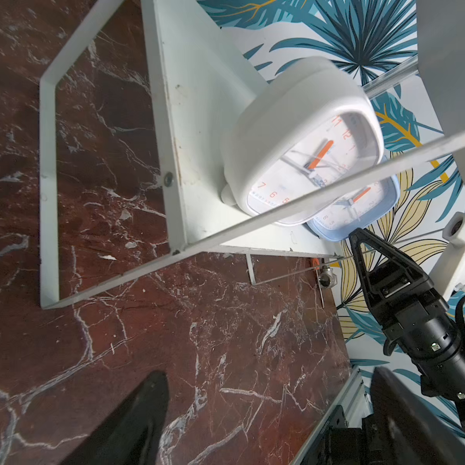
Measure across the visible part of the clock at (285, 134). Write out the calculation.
Physical size ≈ 8.2 cm
Edges: (223, 161), (368, 99)
Apparent size = √((368 - 223)² + (161 - 99)²) = 158 px
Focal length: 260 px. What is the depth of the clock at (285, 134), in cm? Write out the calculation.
Distance = focal length · physical size / apparent size = 260 · 8.2 / 158 = 13.5 cm
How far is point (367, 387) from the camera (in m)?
0.761
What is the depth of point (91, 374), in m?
0.217
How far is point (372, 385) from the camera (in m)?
0.093
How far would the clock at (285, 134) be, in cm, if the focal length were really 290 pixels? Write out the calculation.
Distance = focal length · physical size / apparent size = 290 · 8.2 / 158 = 15.1 cm
